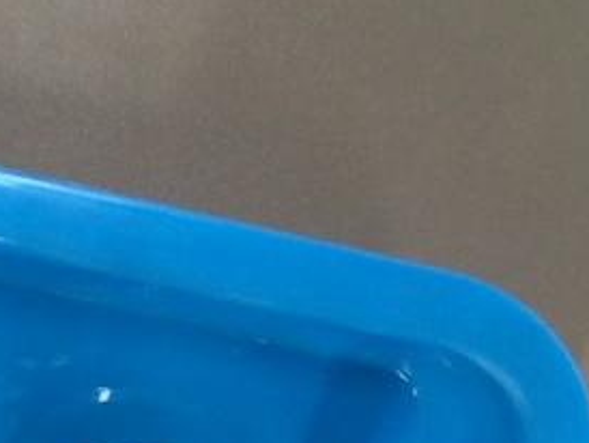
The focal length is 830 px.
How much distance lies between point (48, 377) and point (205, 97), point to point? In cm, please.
I'd say 6.8 cm.

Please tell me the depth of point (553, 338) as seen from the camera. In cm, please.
That's 16.2 cm.

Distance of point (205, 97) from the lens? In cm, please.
Point (205, 97) sits about 17.7 cm away.

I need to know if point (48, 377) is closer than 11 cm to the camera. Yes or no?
no

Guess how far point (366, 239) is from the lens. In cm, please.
About 18.5 cm.

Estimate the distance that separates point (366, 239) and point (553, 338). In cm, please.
Straight line: 4.4 cm.

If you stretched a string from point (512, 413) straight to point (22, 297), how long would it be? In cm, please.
Best guess: 10.1 cm.

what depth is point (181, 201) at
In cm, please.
17.7 cm, roughly.

